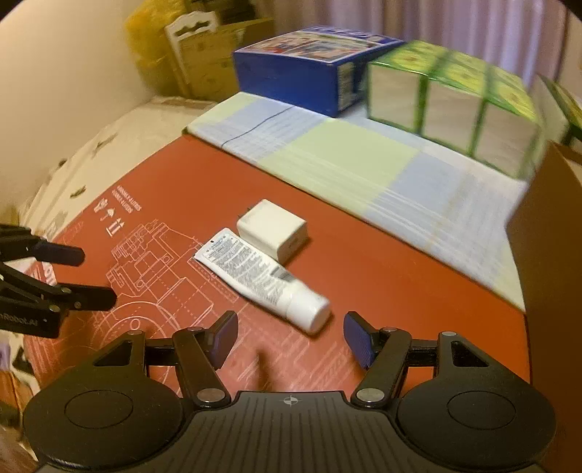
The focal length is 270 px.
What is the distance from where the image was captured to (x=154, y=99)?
1.261 m

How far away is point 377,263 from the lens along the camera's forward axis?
0.744 feet

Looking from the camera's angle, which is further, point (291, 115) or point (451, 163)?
point (291, 115)

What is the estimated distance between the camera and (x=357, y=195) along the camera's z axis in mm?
271

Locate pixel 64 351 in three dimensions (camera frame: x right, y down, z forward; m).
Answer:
(-0.234, 0.103, 0.198)

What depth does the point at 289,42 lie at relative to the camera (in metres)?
0.383

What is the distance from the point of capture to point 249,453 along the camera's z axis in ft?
0.132

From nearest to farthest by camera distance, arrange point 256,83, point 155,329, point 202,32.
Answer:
point 155,329 < point 256,83 < point 202,32

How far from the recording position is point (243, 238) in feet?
0.807

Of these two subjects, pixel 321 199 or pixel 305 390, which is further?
pixel 321 199

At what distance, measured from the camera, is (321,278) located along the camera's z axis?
0.737ft

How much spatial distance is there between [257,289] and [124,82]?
5.245ft

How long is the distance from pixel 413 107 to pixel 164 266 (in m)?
0.359

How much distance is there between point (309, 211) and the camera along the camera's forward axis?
10.60 inches

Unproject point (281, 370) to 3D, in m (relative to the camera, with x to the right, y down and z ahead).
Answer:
(-0.006, 0.084, 0.183)

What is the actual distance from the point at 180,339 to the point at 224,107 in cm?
45.6

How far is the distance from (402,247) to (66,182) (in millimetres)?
1403

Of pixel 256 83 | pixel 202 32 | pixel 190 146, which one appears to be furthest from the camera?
pixel 202 32

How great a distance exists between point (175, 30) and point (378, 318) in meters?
1.455

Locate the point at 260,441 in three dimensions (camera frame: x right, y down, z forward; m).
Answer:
(-0.006, 0.037, 0.043)

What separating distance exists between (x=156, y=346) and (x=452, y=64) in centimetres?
48.7

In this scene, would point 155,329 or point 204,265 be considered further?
point 204,265

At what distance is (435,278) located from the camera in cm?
21.1
